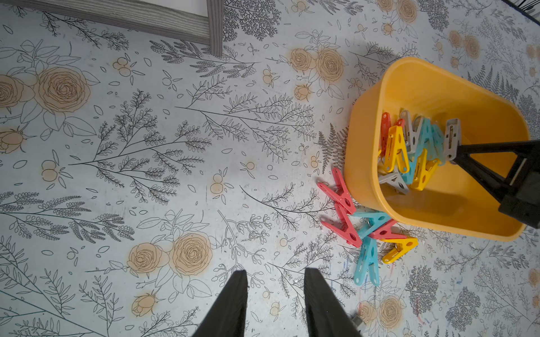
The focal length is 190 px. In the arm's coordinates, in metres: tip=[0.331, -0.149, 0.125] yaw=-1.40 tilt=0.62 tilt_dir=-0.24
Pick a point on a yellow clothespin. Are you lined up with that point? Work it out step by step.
Yellow clothespin: at (407, 243)
Going straight down, the gripper lands at: (242, 229)
Offset right in the image ≈ 0.216 m
Offset up in the image ≈ -0.028 m
Image right, in the arm's axes = (cos(yaw), sin(yaw)) = (cos(-1.40), sin(-1.40)) = (0.170, -0.985)
Image up, in the arm's axes = (-sin(yaw), cos(yaw)) = (0.985, 0.170)
Move = offset right * image right + offset up * image up = 0.216 * (0.170, -0.985) + (-0.028) * (0.985, 0.170) = (0.009, -0.218) m
Goal = tip + move = (0.331, -0.149) + (0.009, -0.218) = (0.340, -0.367) m
Length of the move = sqrt(0.009^2 + (-0.218)^2) = 0.218 m
Lined up (within 0.02 m)? 0.218 >= 0.02, so no
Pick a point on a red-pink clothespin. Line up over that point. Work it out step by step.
Red-pink clothespin: at (346, 230)
Going straight down, the gripper lands at: (242, 229)
Offset right in the image ≈ 0.121 m
Offset up in the image ≈ -0.007 m
Image right, in the arm's axes = (cos(yaw), sin(yaw)) = (cos(-1.40), sin(-1.40)) = (0.170, -0.985)
Image up, in the arm's axes = (-sin(yaw), cos(yaw)) = (0.985, 0.170)
Move = offset right * image right + offset up * image up = 0.121 * (0.170, -0.985) + (-0.007) * (0.985, 0.170) = (0.014, -0.120) m
Goal = tip + move = (0.331, -0.149) + (0.014, -0.120) = (0.345, -0.269) m
Length of the move = sqrt(0.014^2 + (-0.120)^2) = 0.121 m
Lined up before moving (within 0.02 m)? 0.121 >= 0.02, so no
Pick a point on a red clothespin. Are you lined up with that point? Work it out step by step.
Red clothespin: at (383, 232)
Going straight down, the gripper lands at: (242, 229)
Offset right in the image ≈ 0.180 m
Offset up in the image ≈ -0.012 m
Image right, in the arm's axes = (cos(yaw), sin(yaw)) = (cos(-1.40), sin(-1.40)) = (0.170, -0.985)
Image up, in the arm's axes = (-sin(yaw), cos(yaw)) = (0.985, 0.170)
Move = offset right * image right + offset up * image up = 0.180 * (0.170, -0.985) + (-0.012) * (0.985, 0.170) = (0.019, -0.179) m
Goal = tip + move = (0.331, -0.149) + (0.019, -0.179) = (0.350, -0.328) m
Length of the move = sqrt(0.019^2 + (-0.179)^2) = 0.180 m
Lined up (within 0.02 m)? 0.180 >= 0.02, so no
